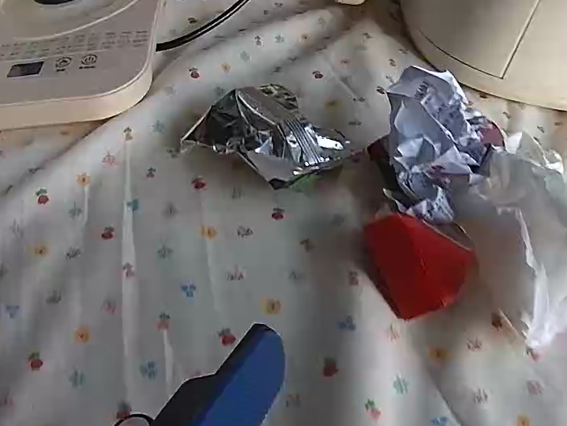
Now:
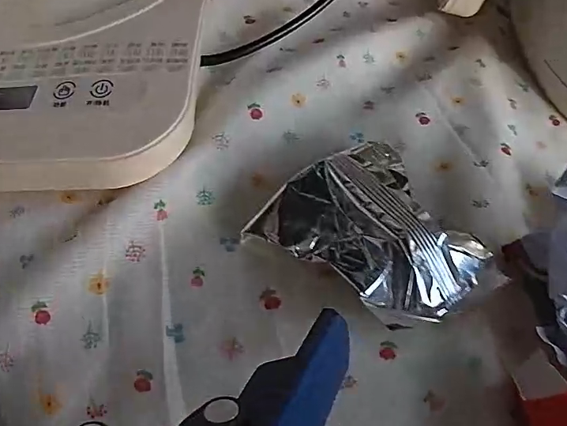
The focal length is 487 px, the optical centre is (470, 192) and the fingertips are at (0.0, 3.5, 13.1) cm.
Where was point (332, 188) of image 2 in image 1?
[239, 106]
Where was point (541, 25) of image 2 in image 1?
[417, 5]
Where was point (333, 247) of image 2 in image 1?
[240, 143]
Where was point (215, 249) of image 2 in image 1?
[164, 156]
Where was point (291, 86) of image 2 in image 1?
[220, 58]
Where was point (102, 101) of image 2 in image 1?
[90, 66]
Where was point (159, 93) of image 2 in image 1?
[128, 59]
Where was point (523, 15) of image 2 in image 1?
[408, 1]
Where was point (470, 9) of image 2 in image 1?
out of view
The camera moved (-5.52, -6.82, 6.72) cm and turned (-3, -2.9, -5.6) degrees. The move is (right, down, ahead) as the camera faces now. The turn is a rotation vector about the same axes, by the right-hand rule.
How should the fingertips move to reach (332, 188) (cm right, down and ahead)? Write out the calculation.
Same point in image 1: (239, 106)
Lens distortion: too large to triangulate
Depth ≈ 16.9 cm
Right of the camera = (x - centre x) × depth / focal length = (332 - 470) × 16.9 / 487 = -4.8 cm
Down from the camera = (y - centre y) × depth / focal length = (188 - 192) × 16.9 / 487 = -0.1 cm
Offset = (right, down, depth) - fingertips = (-4.8, -0.1, 16.9) - (0.0, 3.5, 13.1) = (-4.8, -3.6, 3.8) cm
Between the fingers? no
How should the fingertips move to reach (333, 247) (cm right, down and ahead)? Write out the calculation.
Same point in image 1: (240, 143)
Lens distortion: too large to triangulate
Depth ≈ 16.1 cm
Right of the camera ≈ -4.7 cm
Down from the camera ≈ 1.9 cm
Offset = (right, down, depth) - fingertips = (-4.7, 1.9, 16.1) - (0.0, 3.5, 13.1) = (-4.7, -1.6, 3.0) cm
Between the fingers? no
